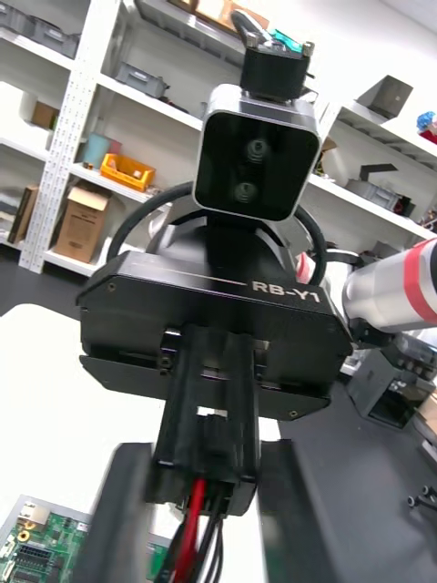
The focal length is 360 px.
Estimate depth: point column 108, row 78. 7.1 ft.
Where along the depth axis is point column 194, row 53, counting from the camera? 8.4 ft.
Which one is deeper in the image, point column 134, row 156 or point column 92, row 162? Point column 134, row 156.
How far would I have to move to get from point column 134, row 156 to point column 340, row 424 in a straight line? 8.2 ft.
